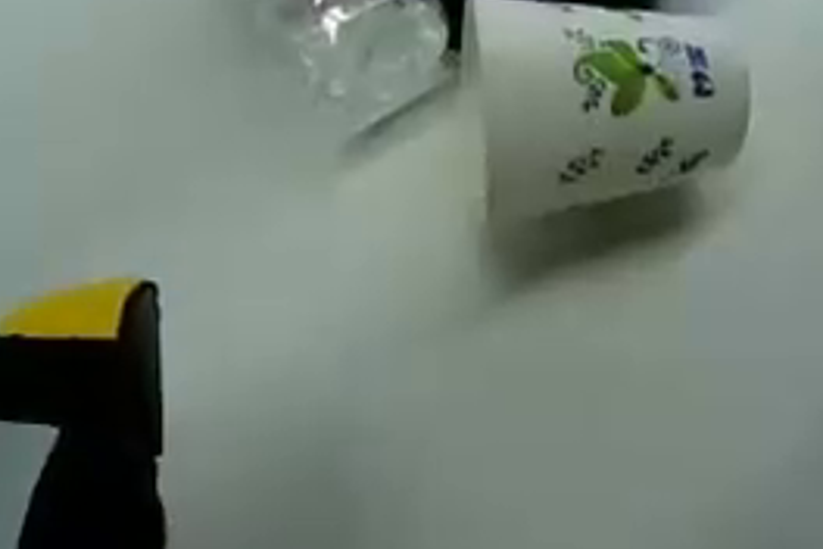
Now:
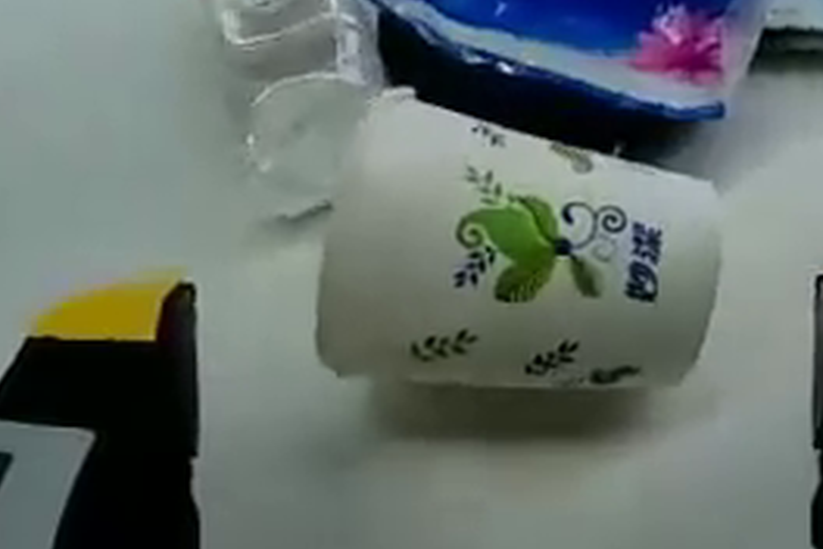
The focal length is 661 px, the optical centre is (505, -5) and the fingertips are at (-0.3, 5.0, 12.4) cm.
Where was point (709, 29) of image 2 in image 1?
out of view
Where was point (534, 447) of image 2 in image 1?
[629, 250]
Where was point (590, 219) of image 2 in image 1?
[657, 48]
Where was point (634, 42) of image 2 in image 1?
out of view
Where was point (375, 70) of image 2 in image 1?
out of view
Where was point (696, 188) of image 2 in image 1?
[710, 21]
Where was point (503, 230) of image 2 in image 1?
[605, 65]
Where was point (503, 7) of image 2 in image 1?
out of view
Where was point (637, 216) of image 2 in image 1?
[685, 41]
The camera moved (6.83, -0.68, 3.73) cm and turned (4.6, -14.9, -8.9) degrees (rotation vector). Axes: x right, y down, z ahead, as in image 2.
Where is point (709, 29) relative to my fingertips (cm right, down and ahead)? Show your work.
In image 1: out of view, so can't triangulate
Depth by eye ≈ 20.3 cm
Right of the camera ≈ 6.5 cm
Down from the camera ≈ 1.1 cm
From the fingertips = (right, down, depth) − fingertips = (6.5, 1.1, 20.3) − (-0.3, 5.0, 12.4) = (6.8, -3.9, 7.9) cm
Between the fingers? no
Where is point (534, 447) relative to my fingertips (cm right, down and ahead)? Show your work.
In image 1: (629, 250)
Lens distortion: significant, but it mostly cancels in the depth
Corrected for the turn = (629, 250) rotated by (-4.6, 14.9, 8.9) degrees = (776, 370)
Parallax in x = 776 − 534 = 242 px
Pixels from centre = 776 − 505 = 271 px
Depth = (focal length × move right − pixels from centre × move ahead) / parallax = (661 × 6.83 − 271 × 3.73) / 242 = (4514.63 − 1010.83) / 242 = 3503.8 / 242 = 14.5 cm
Right of the camera ≈ 0.8 cm
Down from the camera ≈ 11.9 cm
From the fingertips = (right, down, depth) − fingertips = (0.8, 11.9, 14.5) − (-0.3, 5.0, 12.4) = (1.1, 6.9, 2.1) cm
Between the fingers? no
